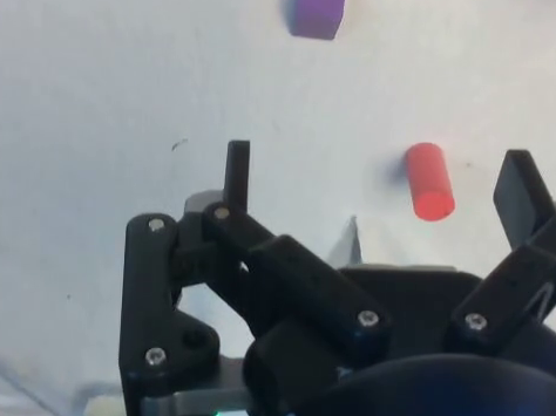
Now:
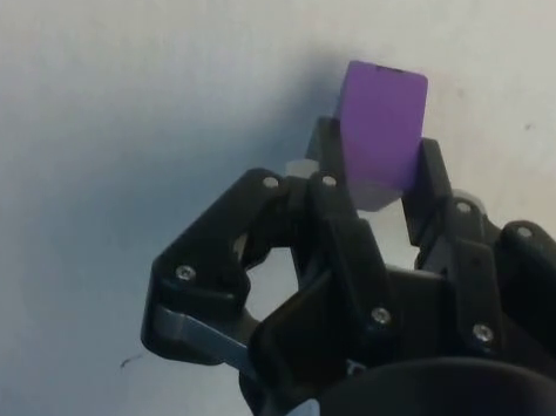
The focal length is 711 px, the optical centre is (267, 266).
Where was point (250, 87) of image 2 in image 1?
out of view
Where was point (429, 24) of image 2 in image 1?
out of view
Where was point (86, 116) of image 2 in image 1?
out of view
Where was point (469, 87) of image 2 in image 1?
out of view
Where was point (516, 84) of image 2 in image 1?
out of view
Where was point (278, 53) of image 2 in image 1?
out of view
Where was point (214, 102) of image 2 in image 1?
out of view
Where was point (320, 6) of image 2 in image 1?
out of view
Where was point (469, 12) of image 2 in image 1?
out of view
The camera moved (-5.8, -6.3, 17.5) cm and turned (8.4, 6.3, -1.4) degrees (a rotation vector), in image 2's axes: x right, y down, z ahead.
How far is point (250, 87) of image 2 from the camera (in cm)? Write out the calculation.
Same point in image 1: out of view, so can't triangulate
Estimated depth ~ 28.2 cm
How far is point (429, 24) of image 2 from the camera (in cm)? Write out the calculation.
Same point in image 1: out of view, so can't triangulate
Estimated depth ~ 26.9 cm
